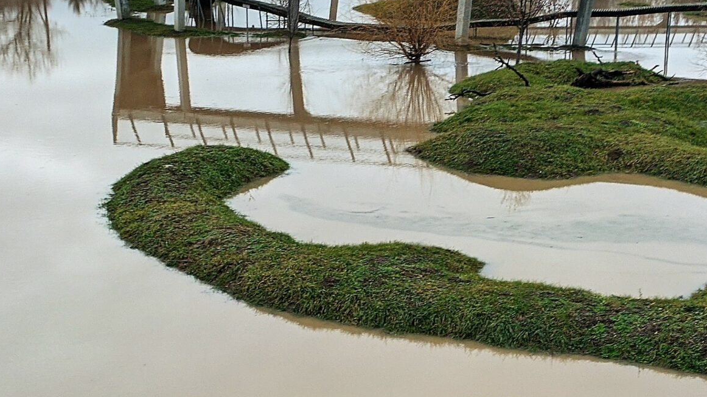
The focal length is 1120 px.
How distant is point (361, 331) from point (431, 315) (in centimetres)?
90

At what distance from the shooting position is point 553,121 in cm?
2470

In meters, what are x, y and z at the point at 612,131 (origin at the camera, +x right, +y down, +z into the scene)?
(5.45, -1.41, 23.49)

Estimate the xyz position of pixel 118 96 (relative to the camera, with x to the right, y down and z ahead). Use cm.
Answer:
(-598, -259, 2931)

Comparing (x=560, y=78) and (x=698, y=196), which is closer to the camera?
(x=698, y=196)

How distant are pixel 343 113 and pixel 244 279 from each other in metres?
13.0

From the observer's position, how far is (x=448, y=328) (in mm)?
13847

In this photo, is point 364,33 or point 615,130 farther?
point 364,33

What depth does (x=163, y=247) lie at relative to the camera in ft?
54.9

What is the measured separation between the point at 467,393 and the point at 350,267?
370 cm

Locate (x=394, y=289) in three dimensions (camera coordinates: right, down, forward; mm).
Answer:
(543, 1198, 14684)

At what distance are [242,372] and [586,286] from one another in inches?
204

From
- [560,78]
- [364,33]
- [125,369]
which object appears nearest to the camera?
[125,369]

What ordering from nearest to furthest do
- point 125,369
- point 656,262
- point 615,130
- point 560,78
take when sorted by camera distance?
point 125,369, point 656,262, point 615,130, point 560,78

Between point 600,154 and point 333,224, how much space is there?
21.8 feet

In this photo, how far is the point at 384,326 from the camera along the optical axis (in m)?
14.1

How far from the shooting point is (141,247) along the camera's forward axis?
55.5 feet

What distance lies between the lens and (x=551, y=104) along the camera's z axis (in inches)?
1043

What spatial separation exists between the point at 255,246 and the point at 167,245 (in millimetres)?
1387

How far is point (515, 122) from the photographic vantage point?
2489 centimetres

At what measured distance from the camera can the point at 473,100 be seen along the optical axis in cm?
2920

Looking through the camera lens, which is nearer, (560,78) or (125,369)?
(125,369)

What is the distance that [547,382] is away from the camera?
40.7 ft
